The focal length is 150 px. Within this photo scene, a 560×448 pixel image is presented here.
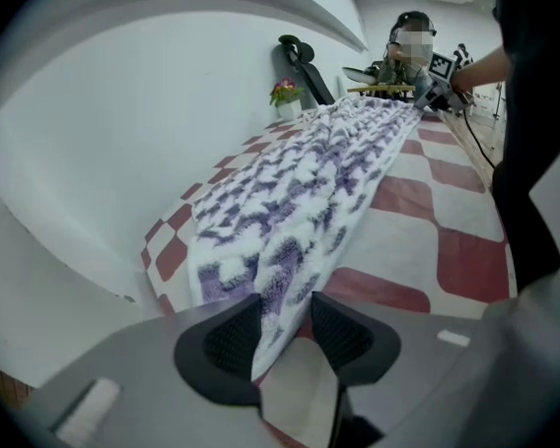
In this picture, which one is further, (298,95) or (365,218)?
(298,95)

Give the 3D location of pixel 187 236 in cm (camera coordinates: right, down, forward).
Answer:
(-14.9, 2.1, 21.8)

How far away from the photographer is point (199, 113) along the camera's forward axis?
43.5 cm

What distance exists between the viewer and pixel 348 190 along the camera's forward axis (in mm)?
155

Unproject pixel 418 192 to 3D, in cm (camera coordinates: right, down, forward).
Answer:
(16.2, -3.6, 13.3)

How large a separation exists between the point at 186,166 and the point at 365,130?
1.797ft

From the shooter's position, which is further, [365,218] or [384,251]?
[365,218]

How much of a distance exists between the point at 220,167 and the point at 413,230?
43.2 cm

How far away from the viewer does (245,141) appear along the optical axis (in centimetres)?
61.3

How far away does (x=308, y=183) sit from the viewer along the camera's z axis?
0.535 ft

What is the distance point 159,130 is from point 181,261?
47.0cm

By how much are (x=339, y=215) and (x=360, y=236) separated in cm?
3.0

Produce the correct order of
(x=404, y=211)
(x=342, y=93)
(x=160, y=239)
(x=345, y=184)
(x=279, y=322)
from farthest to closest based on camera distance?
(x=342, y=93) → (x=160, y=239) → (x=345, y=184) → (x=404, y=211) → (x=279, y=322)

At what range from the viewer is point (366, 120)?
253 mm

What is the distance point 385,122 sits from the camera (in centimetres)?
23.6

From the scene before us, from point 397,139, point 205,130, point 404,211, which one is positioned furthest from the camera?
point 205,130

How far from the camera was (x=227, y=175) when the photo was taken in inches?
12.56

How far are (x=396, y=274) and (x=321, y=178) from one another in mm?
123

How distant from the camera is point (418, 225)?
0.371ft

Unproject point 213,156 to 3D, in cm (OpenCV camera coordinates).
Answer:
(-26.3, -26.6, 52.5)

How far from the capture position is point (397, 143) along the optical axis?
18.6 centimetres

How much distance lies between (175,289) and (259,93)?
855 millimetres

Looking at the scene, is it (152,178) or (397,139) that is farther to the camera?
(152,178)
